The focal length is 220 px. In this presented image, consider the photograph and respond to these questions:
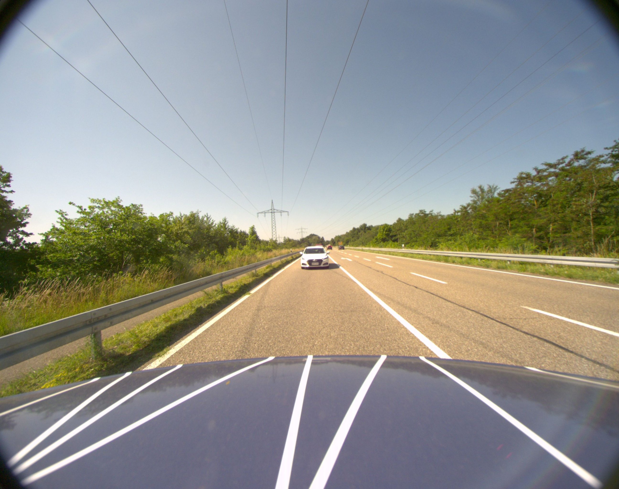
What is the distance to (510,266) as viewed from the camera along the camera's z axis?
421 inches

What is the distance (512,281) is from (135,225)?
52.2 ft

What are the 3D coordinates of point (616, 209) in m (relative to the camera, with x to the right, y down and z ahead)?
(20.58, -2.53, 14.61)

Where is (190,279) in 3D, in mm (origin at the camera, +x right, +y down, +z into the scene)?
(-6033, 1634, 10893)

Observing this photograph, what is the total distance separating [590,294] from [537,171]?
20356 mm

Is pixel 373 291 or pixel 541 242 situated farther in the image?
pixel 541 242

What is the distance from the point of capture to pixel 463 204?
25.5 m

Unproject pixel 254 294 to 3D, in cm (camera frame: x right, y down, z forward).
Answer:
(-200, 167, 771)

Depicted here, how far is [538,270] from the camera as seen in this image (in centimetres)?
903

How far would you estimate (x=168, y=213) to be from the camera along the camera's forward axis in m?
11.6

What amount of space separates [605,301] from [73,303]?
13.8 metres

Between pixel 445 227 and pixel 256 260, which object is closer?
pixel 256 260

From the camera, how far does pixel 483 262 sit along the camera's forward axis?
39.1ft

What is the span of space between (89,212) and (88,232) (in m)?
1.19

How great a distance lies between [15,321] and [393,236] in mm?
54797

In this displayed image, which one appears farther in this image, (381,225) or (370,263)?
(381,225)

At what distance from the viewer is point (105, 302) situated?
6458 millimetres

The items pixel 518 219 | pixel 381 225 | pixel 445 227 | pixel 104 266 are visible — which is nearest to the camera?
pixel 104 266

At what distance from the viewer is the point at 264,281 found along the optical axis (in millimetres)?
10428

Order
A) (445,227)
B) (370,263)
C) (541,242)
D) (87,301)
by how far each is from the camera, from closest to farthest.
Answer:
(87,301), (370,263), (541,242), (445,227)

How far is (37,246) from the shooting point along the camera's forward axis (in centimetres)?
1000

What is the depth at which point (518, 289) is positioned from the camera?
23.2 feet

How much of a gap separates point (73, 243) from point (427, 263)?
65.0ft
